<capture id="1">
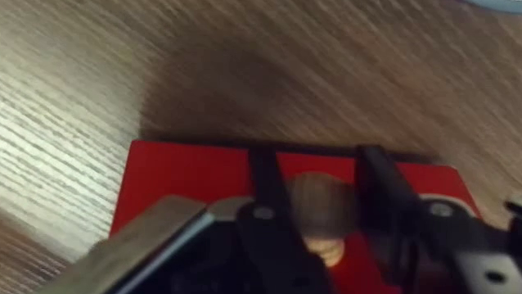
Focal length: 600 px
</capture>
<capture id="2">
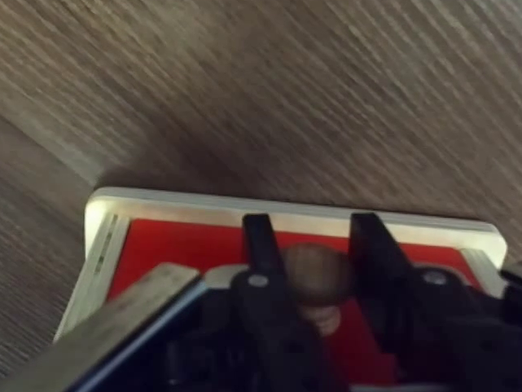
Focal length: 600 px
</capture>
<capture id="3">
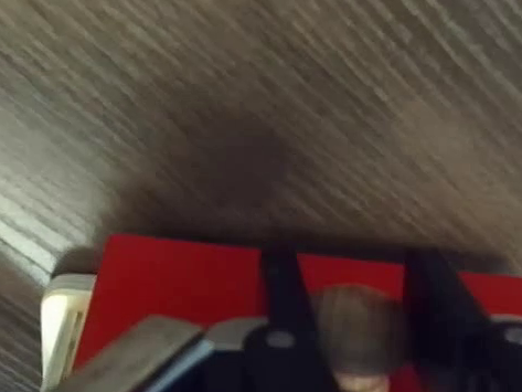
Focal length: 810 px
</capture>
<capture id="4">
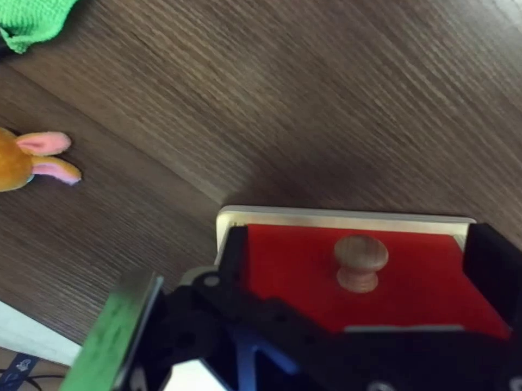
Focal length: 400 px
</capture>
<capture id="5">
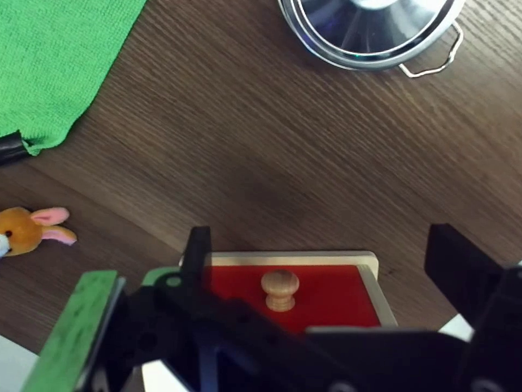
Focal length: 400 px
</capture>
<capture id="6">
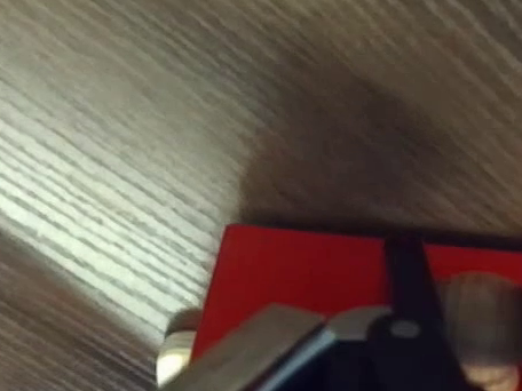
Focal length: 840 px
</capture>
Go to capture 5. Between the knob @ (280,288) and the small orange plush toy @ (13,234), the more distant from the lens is the small orange plush toy.
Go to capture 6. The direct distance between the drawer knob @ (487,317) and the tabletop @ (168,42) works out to 10 centimetres.
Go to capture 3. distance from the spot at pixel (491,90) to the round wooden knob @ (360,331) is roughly 8 centimetres
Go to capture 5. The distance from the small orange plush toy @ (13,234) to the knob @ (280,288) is 19 centimetres.
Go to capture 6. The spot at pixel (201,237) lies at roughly 23 centimetres from the camera.
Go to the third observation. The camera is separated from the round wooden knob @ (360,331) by 17 centimetres.
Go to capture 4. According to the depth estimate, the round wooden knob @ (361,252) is 17 centimetres from the camera.
